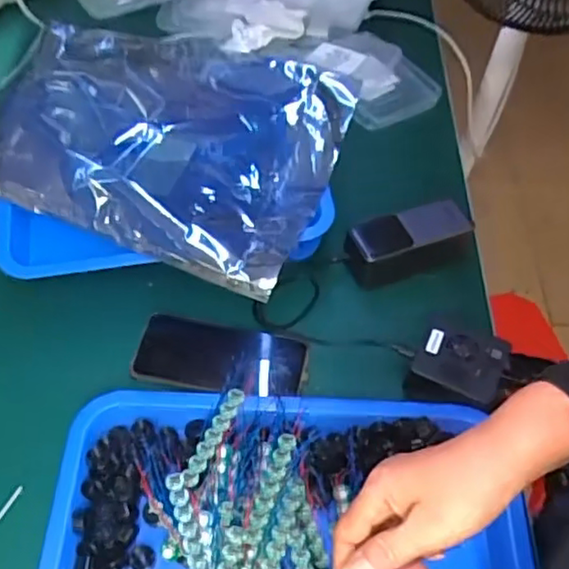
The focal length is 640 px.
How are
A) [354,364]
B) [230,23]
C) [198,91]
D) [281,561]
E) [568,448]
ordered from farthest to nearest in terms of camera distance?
[230,23], [198,91], [354,364], [281,561], [568,448]

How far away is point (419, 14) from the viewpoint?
3.030 feet

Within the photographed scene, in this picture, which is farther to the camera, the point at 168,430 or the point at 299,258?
the point at 299,258

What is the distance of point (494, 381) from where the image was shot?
1.886 feet

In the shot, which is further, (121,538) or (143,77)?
(143,77)

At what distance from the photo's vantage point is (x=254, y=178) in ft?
2.206

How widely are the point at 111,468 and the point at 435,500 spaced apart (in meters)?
0.304

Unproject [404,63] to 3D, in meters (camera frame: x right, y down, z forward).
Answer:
(0.155, -0.284, 0.878)

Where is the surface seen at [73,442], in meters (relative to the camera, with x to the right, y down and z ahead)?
(-0.186, 0.140, 0.549)

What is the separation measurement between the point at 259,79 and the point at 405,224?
21.2 cm

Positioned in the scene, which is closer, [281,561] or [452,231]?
[281,561]

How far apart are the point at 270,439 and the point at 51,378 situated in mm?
297

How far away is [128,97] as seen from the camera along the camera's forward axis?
0.711 meters

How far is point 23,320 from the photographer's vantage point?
2.318 feet

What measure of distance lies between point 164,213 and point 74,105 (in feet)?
0.588

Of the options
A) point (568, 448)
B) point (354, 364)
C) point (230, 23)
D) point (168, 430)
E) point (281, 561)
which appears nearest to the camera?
point (568, 448)

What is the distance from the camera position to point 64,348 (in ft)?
2.348

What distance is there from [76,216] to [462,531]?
45.8cm

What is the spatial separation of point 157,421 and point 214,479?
0.265ft

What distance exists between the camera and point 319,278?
699mm

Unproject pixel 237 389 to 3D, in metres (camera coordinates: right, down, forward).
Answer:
(-0.043, 0.096, 0.569)

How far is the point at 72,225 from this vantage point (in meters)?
0.630

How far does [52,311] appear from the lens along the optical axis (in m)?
0.714
